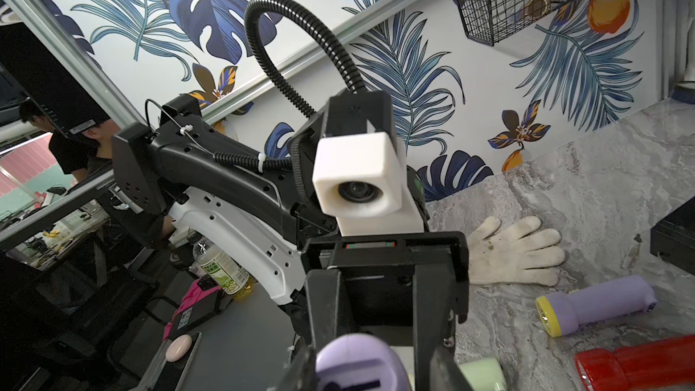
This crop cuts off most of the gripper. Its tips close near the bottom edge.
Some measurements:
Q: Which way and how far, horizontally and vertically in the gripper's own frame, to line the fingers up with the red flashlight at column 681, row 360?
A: You'd move 0.289 m to the right and 0.169 m down.
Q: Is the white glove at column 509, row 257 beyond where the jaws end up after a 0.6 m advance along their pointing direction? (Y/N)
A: N
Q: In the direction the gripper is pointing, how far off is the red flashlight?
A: Estimated 0.129 m.
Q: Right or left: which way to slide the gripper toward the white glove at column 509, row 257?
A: Looks like right.
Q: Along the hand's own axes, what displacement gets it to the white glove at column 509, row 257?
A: The fingertips will meet the white glove at column 509, row 257 after a gripper-frame move of 0.210 m to the right, 0.207 m down and 0.325 m forward.
